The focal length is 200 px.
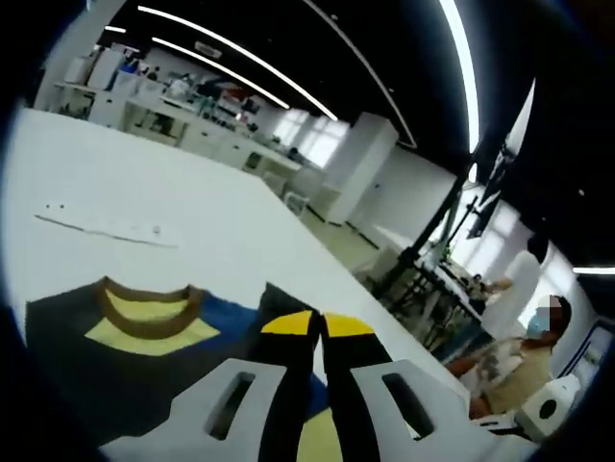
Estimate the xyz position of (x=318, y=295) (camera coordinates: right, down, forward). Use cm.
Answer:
(0.5, 13.5, 38.4)

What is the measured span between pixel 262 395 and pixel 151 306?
0.649 ft

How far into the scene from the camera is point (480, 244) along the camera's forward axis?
3.152 metres

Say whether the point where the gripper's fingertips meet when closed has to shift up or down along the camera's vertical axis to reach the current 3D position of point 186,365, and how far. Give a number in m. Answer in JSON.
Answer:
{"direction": "down", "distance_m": 0.079}

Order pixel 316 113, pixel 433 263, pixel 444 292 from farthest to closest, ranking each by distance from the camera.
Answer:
pixel 316 113
pixel 433 263
pixel 444 292

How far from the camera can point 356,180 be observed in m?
4.273

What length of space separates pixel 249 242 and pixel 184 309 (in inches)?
9.34

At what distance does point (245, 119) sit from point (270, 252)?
533.2 centimetres

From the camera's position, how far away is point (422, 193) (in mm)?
4163

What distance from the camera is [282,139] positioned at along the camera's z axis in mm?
5912

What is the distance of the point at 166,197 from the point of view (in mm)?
346

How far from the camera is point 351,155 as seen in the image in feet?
13.997

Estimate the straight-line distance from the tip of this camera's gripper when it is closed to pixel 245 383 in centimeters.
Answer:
7.7

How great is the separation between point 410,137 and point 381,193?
156.0 cm

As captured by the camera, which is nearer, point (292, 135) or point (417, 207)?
point (417, 207)

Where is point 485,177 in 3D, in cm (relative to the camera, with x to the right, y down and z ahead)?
(353.5, -100.0, 306.0)

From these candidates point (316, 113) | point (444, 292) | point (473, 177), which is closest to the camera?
point (444, 292)

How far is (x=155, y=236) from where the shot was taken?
244mm

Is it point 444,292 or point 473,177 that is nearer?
point 444,292

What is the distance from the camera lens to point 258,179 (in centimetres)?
92.5

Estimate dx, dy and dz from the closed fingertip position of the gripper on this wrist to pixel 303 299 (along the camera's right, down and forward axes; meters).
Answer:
(-0.020, 0.079, 0.218)

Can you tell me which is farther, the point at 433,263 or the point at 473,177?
the point at 473,177

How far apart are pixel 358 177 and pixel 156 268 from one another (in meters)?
4.357

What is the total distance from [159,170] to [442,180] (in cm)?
488.8

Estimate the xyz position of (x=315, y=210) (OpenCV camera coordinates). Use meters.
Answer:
(-0.007, -0.327, 4.333)

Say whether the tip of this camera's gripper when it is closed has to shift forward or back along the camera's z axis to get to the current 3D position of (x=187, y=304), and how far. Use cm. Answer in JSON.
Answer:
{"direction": "forward", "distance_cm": 6.5}

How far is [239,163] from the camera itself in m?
2.133
